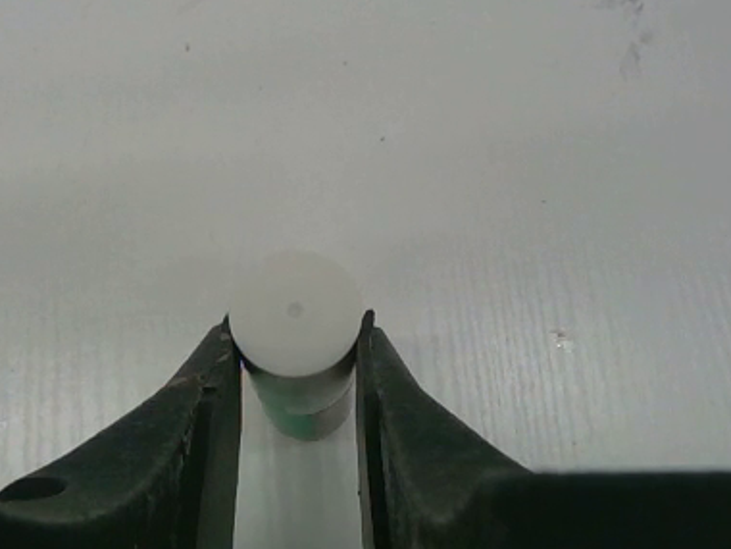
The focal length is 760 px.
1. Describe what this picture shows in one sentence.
Two dark gripper fingers are closed around a small cylindrical object with a round white top and a greenish lower part, in front of a pale grey surface with a few specks and marks.
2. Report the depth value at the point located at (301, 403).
14.7 cm.
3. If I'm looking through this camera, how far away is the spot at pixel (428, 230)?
20.6 cm.
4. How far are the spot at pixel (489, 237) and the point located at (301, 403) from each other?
8.2 cm.
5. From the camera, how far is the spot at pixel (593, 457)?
19.0 cm.
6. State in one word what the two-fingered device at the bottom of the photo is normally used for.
Gripping
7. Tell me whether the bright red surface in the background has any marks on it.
The surface is pale grey rather than bright red, and it does have a few small specks and marks.
